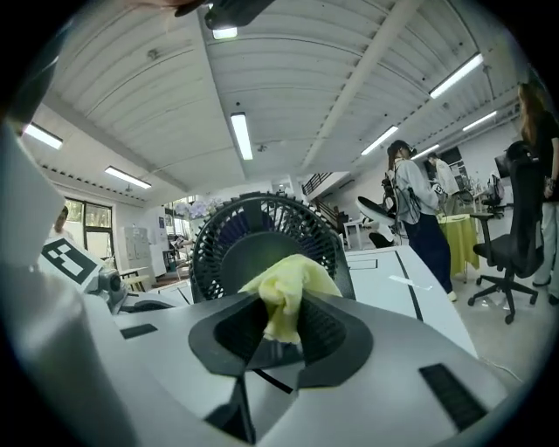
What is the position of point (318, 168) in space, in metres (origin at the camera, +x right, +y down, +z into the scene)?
(1.200, -1.890, 4.125)

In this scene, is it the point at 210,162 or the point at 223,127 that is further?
the point at 210,162

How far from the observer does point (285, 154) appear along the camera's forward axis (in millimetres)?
3233

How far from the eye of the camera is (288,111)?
1.859 metres

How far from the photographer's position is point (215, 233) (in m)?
0.115

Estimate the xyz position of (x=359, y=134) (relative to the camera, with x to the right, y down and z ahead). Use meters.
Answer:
(1.931, -2.299, 2.638)

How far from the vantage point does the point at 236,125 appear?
1.557 metres

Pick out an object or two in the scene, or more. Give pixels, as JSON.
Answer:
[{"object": "crumpled yellow cloth", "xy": [284, 292]}]

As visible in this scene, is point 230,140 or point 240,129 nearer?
point 240,129

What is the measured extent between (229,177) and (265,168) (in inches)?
45.02

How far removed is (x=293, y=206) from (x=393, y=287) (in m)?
0.236

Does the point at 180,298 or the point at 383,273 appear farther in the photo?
the point at 180,298

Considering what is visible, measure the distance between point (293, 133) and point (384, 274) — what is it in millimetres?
3043

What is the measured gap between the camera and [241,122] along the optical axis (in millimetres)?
1534

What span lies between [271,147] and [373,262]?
10.507 feet

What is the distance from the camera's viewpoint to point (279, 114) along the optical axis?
6.265 feet

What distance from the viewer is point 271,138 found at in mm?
2509

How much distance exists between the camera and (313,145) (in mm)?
2990
